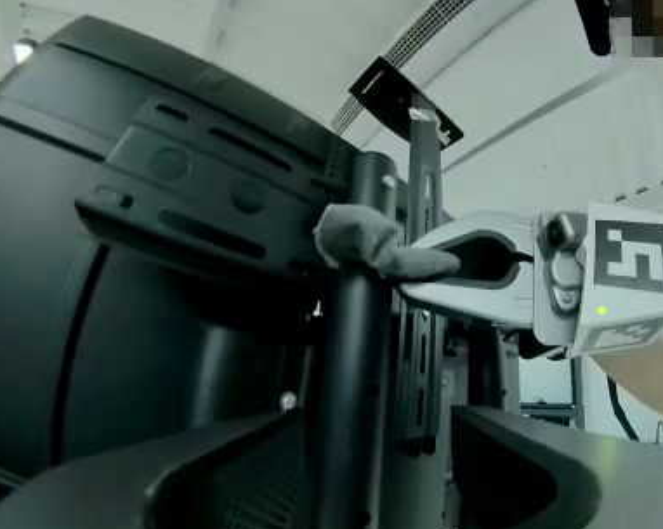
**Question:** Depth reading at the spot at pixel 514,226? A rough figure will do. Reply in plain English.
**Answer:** About 18 centimeters.

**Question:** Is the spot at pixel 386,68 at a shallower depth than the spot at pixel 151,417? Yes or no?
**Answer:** no

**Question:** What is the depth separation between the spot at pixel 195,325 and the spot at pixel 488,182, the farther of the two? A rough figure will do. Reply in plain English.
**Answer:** 180 centimeters, approximately.

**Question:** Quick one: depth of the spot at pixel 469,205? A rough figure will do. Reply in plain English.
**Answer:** 239 centimeters from the camera.

